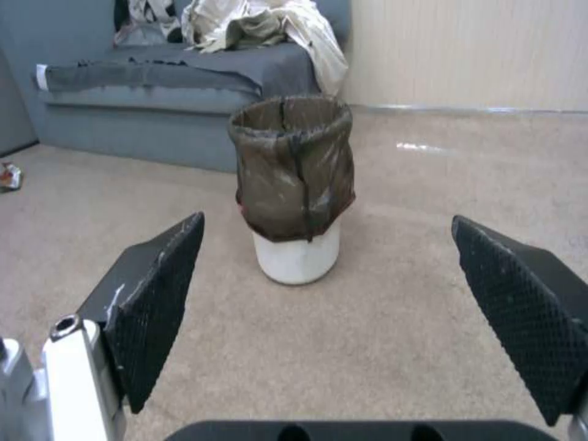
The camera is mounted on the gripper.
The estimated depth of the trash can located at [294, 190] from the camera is 534 millimeters.
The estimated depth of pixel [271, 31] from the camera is 1180 millimeters.
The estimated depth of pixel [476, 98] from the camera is 1347 millimeters.
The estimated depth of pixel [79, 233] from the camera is 875 millimeters.
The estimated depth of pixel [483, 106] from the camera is 1348 millimeters.
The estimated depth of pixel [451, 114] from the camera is 1339 millimeters.
